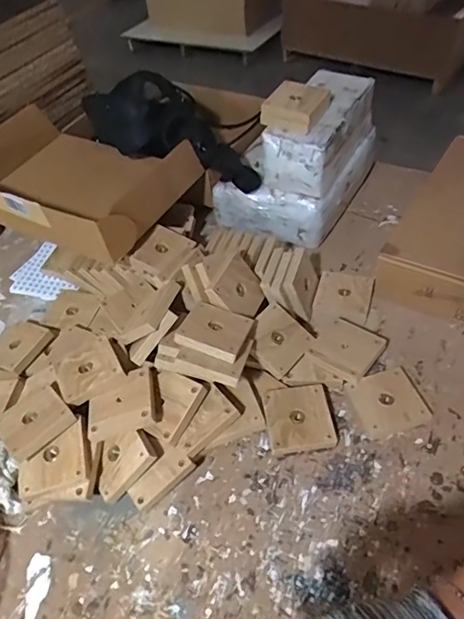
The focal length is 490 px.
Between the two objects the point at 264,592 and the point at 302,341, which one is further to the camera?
the point at 302,341

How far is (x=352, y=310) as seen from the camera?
2.540 feet

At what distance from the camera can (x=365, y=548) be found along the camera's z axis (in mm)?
535

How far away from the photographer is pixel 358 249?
2.891 feet

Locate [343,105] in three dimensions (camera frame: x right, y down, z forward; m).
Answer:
(0.192, -0.351, 0.854)

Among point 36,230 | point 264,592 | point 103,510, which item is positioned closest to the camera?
point 264,592

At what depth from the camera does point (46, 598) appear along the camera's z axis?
545 millimetres

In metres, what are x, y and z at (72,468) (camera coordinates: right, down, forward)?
(-0.190, 0.190, 0.590)

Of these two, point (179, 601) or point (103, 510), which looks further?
point (103, 510)

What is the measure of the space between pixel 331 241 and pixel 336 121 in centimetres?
20.4

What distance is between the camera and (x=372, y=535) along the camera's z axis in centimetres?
54.4

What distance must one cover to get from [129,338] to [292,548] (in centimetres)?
33.8

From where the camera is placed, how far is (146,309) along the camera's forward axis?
0.686 metres

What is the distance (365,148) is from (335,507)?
70.2 cm

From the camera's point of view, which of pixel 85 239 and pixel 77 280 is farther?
pixel 77 280

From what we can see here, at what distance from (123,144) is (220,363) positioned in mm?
519

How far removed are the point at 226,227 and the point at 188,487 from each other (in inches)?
19.86

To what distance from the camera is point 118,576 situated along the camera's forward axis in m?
0.553

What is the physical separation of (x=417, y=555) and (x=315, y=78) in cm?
82.7

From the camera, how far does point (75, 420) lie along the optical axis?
2.016 ft

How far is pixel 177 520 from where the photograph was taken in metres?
0.589

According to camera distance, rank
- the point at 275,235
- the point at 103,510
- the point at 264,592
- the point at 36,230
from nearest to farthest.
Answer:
the point at 264,592
the point at 103,510
the point at 36,230
the point at 275,235

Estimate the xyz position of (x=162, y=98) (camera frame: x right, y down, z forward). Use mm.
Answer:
(-129, -392, 920)
